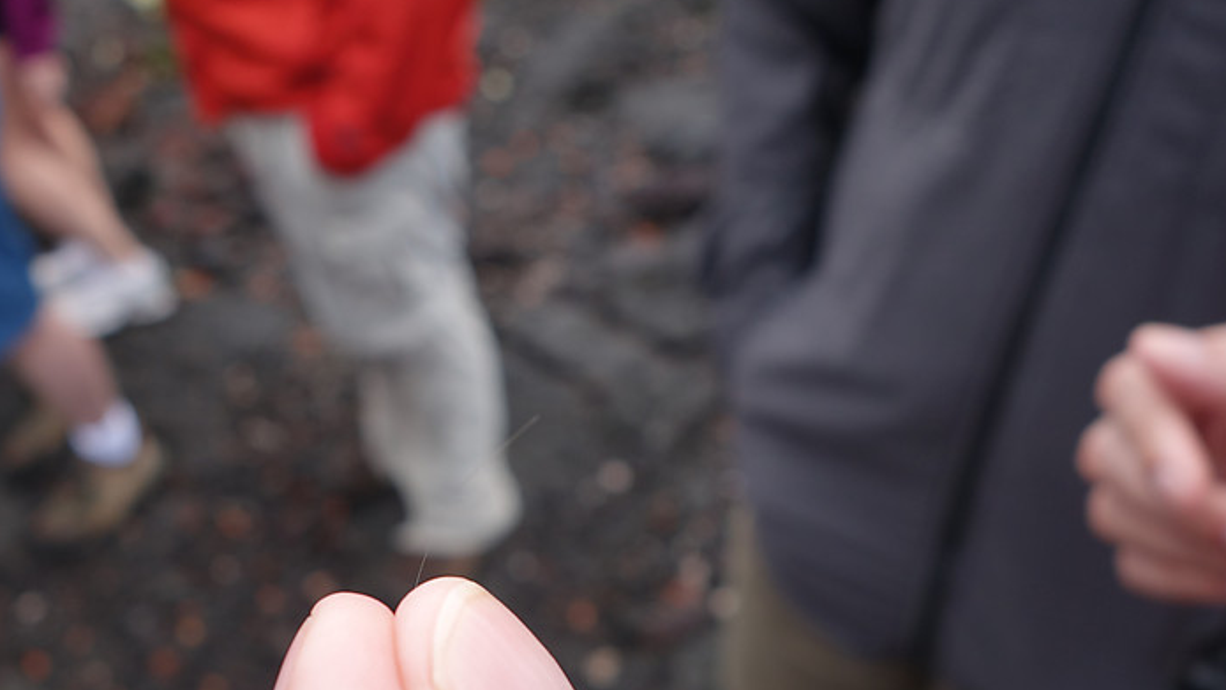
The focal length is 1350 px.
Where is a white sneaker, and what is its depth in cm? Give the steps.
Pixel: (119, 295)
Edge pixels: (53, 307), (171, 283)
Size in pixels = sqrt((171 - 53)**2 + (307 - 283)**2) = 120 px
Real size ~ 24.3 cm
Distance from the camera = focal length * real size / size in pixels = 1350 * 24.3 / 120 = 273.4 cm
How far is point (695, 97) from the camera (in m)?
2.92
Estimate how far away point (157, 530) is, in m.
2.37
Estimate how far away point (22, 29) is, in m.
2.38
